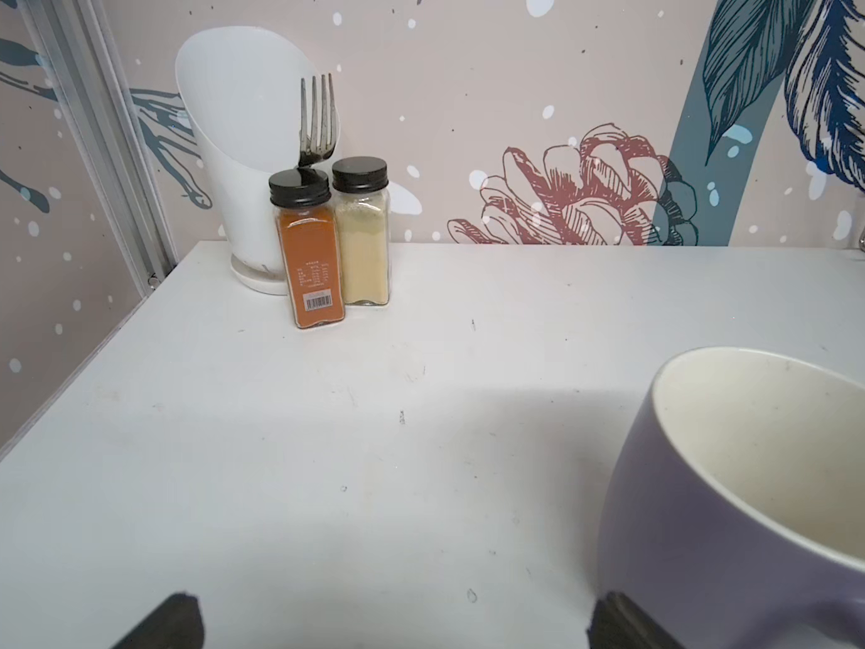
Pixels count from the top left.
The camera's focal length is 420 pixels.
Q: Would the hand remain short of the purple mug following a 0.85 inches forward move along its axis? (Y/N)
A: N
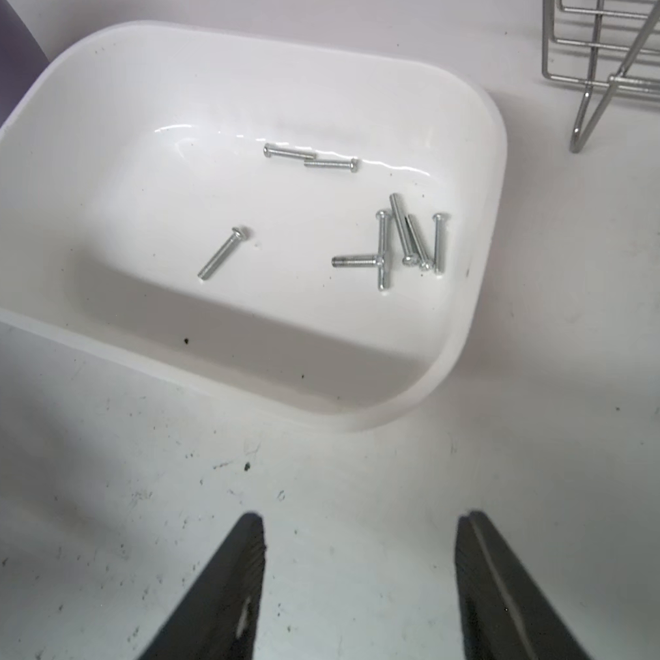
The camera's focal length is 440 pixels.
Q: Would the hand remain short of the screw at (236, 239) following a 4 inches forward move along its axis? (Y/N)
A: Y
